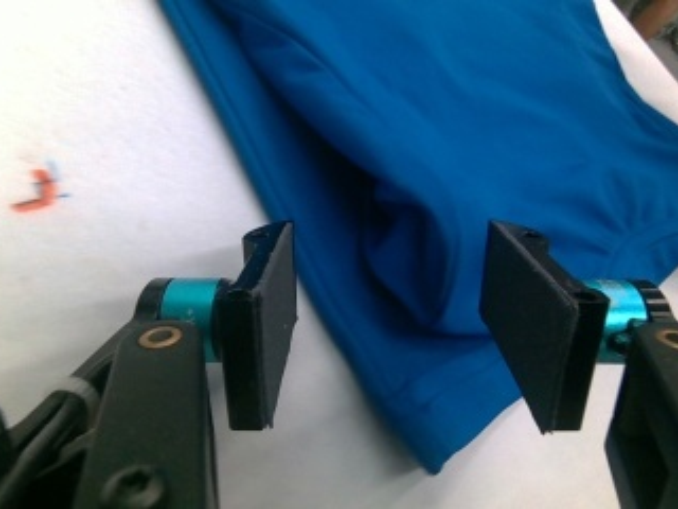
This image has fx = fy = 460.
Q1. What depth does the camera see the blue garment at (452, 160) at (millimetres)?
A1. ~178 mm

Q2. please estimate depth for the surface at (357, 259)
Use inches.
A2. ~4.6 in

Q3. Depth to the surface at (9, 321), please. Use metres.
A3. ~0.084 m

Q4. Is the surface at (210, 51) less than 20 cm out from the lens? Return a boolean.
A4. True

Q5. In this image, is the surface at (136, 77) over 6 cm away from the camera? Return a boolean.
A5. True

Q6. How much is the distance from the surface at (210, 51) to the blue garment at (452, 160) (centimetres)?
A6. ~9.5 cm

